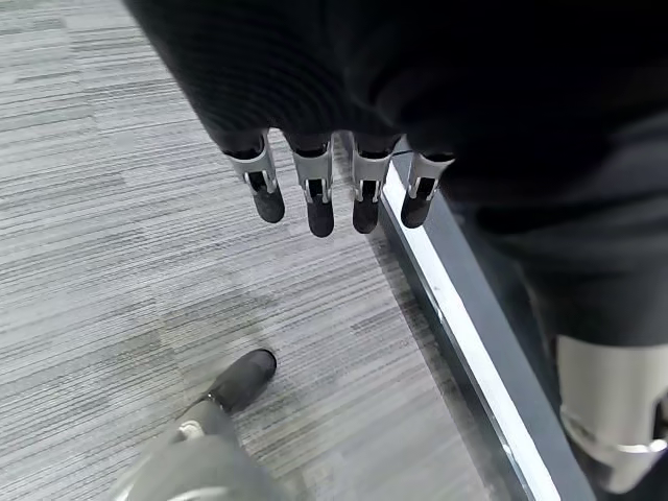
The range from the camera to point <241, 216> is 54.5 centimeters.
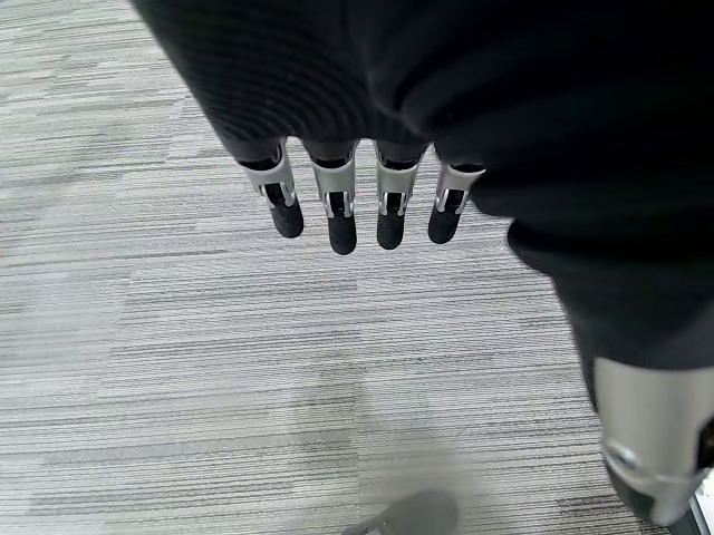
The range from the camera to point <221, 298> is 61.3 centimeters.
